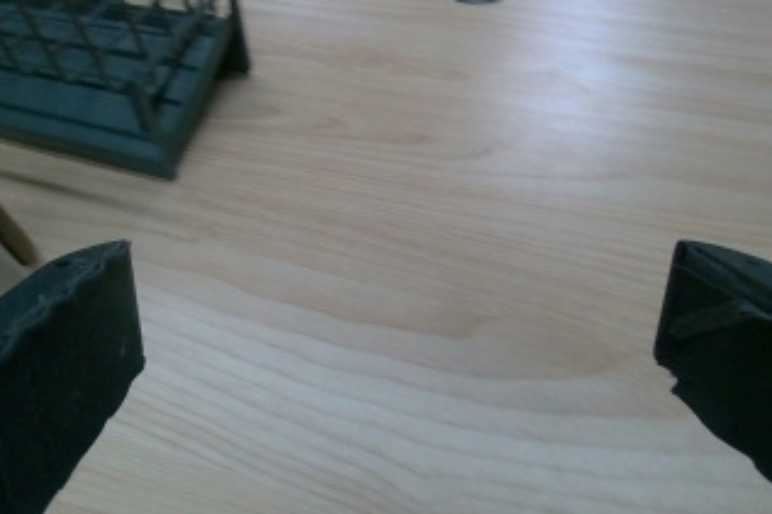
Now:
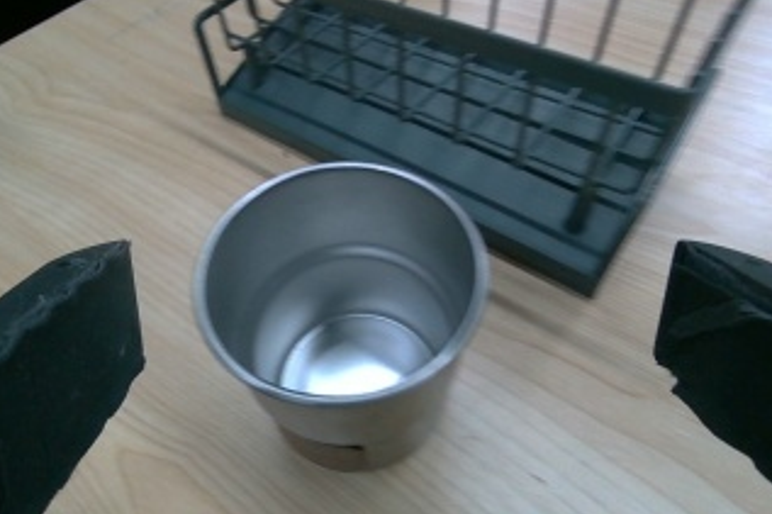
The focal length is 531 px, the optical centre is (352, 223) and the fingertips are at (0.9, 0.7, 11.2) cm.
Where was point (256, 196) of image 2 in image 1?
out of view
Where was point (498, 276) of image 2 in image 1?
[99, 181]
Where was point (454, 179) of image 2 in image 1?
[66, 113]
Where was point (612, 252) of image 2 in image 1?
[185, 140]
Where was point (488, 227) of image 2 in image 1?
[84, 144]
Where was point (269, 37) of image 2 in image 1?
out of view
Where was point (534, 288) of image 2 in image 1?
[127, 183]
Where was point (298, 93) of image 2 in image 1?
out of view
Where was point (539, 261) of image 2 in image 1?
[122, 160]
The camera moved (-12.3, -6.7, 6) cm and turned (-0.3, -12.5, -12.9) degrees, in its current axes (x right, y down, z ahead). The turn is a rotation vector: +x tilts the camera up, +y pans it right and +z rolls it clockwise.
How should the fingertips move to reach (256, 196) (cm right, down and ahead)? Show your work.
In image 1: out of view, so can't triangulate
Depth by eye ≈ 16.3 cm
Right of the camera = (x - centre x) * depth / focal length = (256 - 352) * 16.3 / 531 = -2.9 cm
Down from the camera = (y - centre y) * depth / focal length = (196 - 223) * 16.3 / 531 = -0.8 cm
From the fingertips = (right, down, depth) - fingertips = (-2.9, -0.8, 16.3) - (0.9, 0.7, 11.2) = (-3.8, -1.5, 5.1) cm
Between the fingers? no
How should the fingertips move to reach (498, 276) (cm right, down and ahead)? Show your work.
In image 1: (99, 181)
Lens distortion: small
Without the rotation = (99, 181) rotated by (0.3, 12.5, 12.9) degrees = (243, 142)
Shift in x = 243 - 498 = -255 px
Pixels from centre = 243 - 352 = -109 px
Depth = (focal length * move right - pixels from centre * move ahead) / shift = (531 * (-12.3) - (-109) * 6) / (-255) = (-6531.3 - (-654)) / (-255) = -5877.3 / (-255) = 23.0 cm
Right of the camera = (x - centre x) * depth / focal length = (498 - 352) * 23.0 / 531 = 6.3 cm
Down from the camera = (y - centre y) * depth / focal length = (276 - 223) * 23.0 / 531 = 2.3 cm
From the fingertips = (right, down, depth) - fingertips = (6.3, 2.3, 23.0) - (0.9, 0.7, 11.2) = (5.4, 1.6, 11.8) cm
Between the fingers? no
